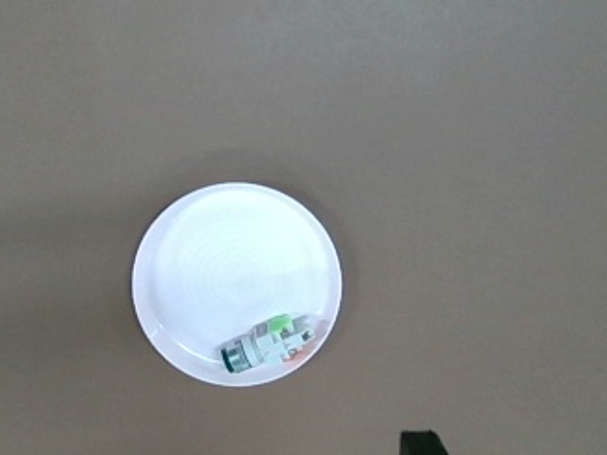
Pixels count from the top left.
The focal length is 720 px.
- For this image, determine the depth of the spot at pixel (x=555, y=43). Use centimeters.
- 62.9cm.
- Compute the depth of the spot at pixel (x=351, y=201) in camera coordinates. Use centimeters.
- 64.3cm.
- the depth at the spot at pixel (x=370, y=114) in centimeters?
- 62.9cm.
- The spot at pixel (x=329, y=247) is less than 27cm from camera, true?
- No.
- So how far away from us is the spot at pixel (x=193, y=58) in this picture in centimeters?
- 60.9cm.
- how far apart the spot at pixel (x=193, y=58) and the spot at pixel (x=162, y=47)
Use centimeters.
- 2.9cm.
- I want to know how far the spot at pixel (x=162, y=47) is from the camera. Use centimeters.
- 60.5cm.
